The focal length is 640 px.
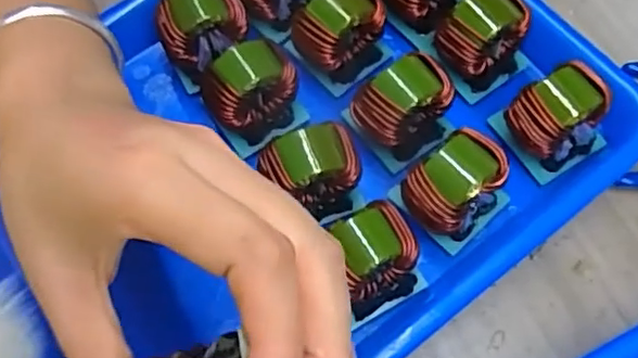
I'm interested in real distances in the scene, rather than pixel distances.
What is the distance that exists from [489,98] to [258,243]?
0.254 metres

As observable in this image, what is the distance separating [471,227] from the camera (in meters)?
0.328

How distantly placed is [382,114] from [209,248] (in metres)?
0.191

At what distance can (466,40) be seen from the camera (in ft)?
1.106

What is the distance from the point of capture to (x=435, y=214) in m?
0.308

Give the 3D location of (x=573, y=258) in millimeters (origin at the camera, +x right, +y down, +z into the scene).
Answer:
(132, 41, 333)

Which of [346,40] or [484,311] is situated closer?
[484,311]

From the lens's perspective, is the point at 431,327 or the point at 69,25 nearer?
the point at 69,25

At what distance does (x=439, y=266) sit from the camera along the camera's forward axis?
1.068 ft

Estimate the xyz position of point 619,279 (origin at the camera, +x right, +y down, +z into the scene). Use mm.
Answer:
(154, 52, 331)

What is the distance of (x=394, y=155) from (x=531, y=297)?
0.101 m

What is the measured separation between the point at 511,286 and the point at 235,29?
19.9cm

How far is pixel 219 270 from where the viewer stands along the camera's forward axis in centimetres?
14.9

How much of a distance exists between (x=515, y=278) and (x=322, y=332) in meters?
0.199

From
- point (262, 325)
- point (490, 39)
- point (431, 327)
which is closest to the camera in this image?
point (262, 325)

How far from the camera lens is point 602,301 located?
327 millimetres

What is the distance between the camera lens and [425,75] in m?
0.323

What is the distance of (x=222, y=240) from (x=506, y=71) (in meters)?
0.264

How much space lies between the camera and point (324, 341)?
0.158 meters

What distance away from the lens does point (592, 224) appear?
34.2 centimetres

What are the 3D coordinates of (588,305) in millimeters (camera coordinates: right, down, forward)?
(137, 64, 327)

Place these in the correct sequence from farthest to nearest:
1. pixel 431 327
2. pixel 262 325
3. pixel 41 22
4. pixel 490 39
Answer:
pixel 490 39 > pixel 431 327 > pixel 41 22 > pixel 262 325
